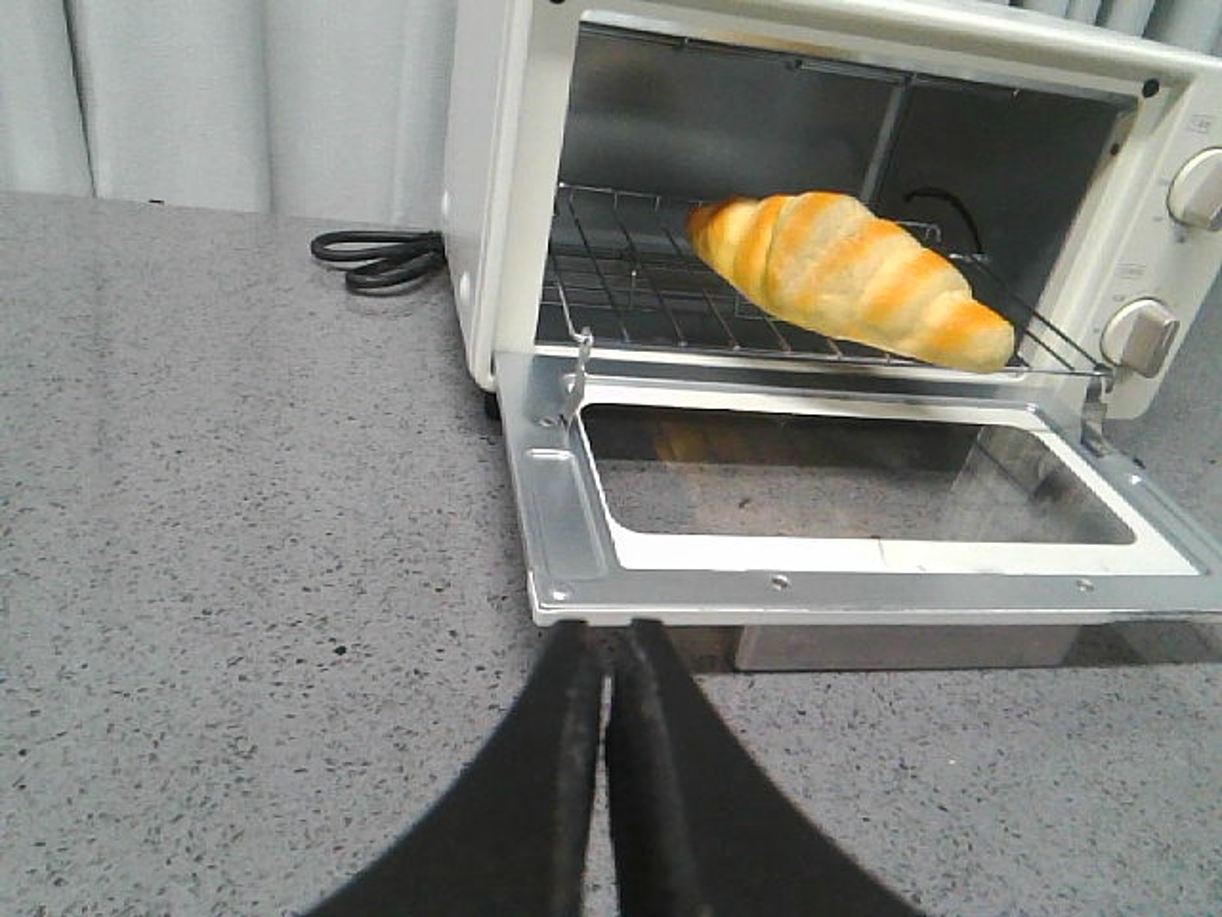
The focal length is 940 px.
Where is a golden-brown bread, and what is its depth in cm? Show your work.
Location: (833, 268)
Endpoints: (692, 213), (1010, 327)
Size in pixels = √((1010 - 692)² + (327 - 213)²) = 338 px
Physical size ≈ 15.0 cm
Depth = focal length × physical size / size in pixels = 940 × 15.0 / 338 = 41.7 cm
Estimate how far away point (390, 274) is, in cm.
54.5
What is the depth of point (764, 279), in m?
0.399
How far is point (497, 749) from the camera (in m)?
0.082
